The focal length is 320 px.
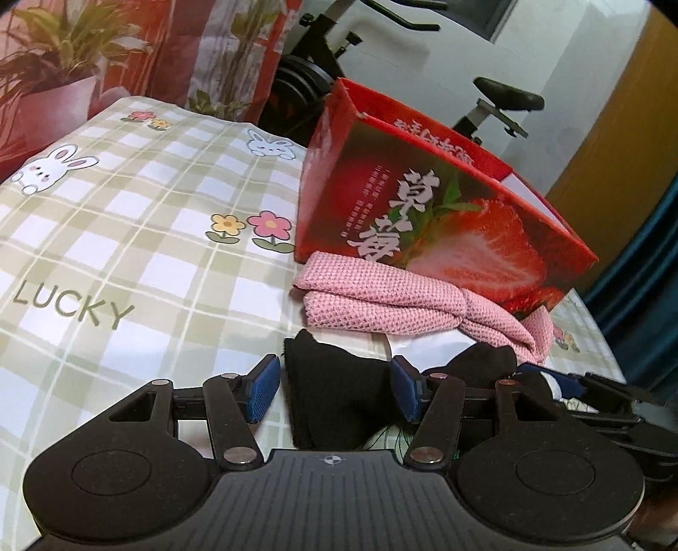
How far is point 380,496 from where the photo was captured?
0.159 ft

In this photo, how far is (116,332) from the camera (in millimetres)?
154

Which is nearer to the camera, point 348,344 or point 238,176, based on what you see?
point 348,344

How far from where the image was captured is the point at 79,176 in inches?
8.61

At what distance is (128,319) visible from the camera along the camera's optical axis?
0.534 feet

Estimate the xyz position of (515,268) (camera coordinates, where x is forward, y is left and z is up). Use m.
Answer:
(0.267, -0.173, 0.017)

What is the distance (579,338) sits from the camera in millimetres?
401

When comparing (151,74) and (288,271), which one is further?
(151,74)

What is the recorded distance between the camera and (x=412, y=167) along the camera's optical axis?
0.202 meters

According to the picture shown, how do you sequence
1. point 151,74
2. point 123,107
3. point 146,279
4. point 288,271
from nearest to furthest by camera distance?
point 146,279 < point 288,271 < point 123,107 < point 151,74

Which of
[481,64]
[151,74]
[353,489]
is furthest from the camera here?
[481,64]

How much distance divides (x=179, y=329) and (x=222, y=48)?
68.4 cm

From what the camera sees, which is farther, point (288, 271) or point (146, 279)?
point (288, 271)

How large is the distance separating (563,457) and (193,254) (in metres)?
0.239

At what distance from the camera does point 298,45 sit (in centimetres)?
83.1

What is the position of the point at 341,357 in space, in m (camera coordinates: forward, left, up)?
(0.177, -0.004, -0.040)

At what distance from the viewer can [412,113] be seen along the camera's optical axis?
0.370 meters

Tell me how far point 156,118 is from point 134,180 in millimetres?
185

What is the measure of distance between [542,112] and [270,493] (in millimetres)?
1385

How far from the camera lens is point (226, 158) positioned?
1.105 ft

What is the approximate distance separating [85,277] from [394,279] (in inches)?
8.99

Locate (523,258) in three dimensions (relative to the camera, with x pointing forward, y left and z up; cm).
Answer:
(25.8, -17.7, 2.6)

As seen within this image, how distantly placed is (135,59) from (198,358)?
0.511 m
